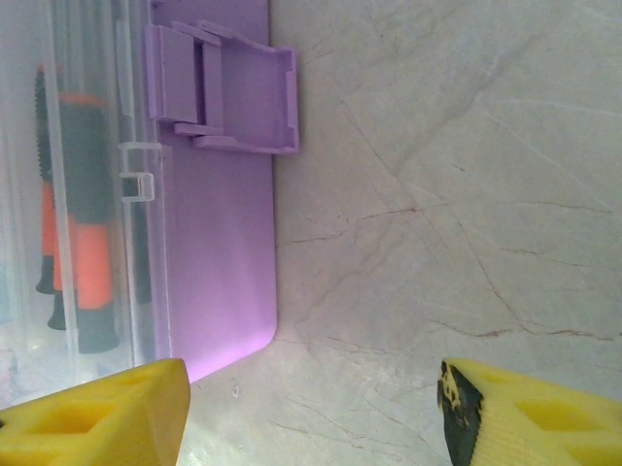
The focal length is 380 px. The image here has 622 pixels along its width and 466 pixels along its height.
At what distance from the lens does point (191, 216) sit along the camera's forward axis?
6.08 inches

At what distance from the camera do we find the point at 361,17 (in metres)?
0.16

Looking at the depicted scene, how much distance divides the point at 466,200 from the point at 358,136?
53 millimetres

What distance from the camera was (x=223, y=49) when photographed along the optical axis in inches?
6.18

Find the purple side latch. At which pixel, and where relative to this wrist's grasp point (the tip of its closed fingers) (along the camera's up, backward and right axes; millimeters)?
(224, 90), offset (95, -67, -36)

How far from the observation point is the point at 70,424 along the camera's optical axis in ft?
0.23

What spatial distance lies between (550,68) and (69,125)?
0.526 feet

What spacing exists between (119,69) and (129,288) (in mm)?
77

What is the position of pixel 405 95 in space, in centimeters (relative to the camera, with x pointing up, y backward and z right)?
(5.4, -14.9, 3.9)

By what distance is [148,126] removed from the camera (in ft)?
0.44

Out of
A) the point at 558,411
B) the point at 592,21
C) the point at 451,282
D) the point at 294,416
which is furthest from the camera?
the point at 294,416

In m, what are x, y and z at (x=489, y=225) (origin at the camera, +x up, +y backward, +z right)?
(0.003, -0.134, 0.064)

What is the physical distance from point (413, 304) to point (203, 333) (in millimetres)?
89

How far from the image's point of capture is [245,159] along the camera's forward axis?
17.7 cm

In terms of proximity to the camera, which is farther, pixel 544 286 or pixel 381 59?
pixel 381 59

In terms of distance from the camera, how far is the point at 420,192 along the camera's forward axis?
148mm

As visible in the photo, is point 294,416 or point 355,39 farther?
point 294,416

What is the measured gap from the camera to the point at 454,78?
13.7 centimetres
